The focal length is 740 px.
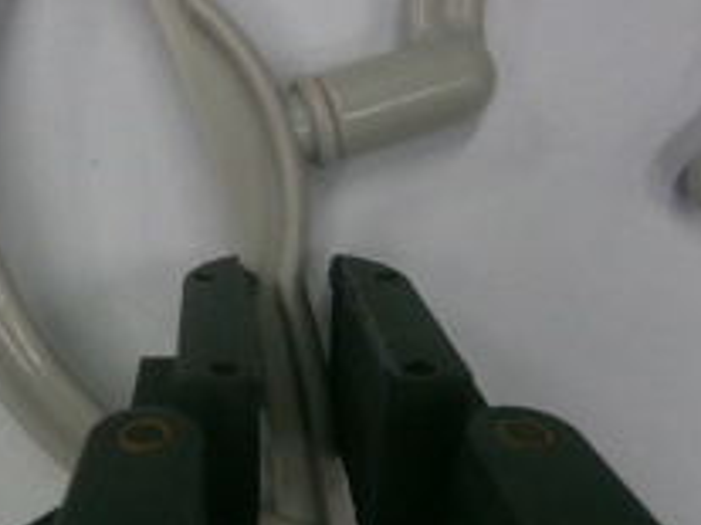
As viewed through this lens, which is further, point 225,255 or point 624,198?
point 624,198

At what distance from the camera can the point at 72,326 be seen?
3.49 inches

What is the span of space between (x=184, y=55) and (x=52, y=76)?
0.67 inches

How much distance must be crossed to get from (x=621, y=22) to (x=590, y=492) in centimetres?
8.2

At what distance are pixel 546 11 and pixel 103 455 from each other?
94 millimetres

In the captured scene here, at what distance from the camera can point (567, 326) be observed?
0.119m

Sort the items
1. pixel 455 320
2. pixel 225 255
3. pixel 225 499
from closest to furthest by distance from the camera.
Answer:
pixel 225 499 → pixel 225 255 → pixel 455 320

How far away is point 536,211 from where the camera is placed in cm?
11.8

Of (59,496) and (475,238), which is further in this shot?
(475,238)

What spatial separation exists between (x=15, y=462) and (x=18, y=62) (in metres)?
0.055

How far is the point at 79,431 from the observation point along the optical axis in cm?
8.6

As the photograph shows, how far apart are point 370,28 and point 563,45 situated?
0.098 feet

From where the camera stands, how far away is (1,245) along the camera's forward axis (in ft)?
0.300

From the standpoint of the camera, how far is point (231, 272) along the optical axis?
0.292 ft

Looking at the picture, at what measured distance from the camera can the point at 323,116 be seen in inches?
3.49

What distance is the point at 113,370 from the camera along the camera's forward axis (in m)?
0.089

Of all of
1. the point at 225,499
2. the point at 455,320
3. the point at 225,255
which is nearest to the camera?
the point at 225,499

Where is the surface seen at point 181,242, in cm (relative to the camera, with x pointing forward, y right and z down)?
(9.1, -2.2, -0.3)

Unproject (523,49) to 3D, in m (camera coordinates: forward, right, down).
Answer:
(0.118, 0.026, -0.033)

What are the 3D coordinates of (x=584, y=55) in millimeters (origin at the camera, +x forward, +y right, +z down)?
(120, 35, -32)

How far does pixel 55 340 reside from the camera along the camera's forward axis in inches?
3.48
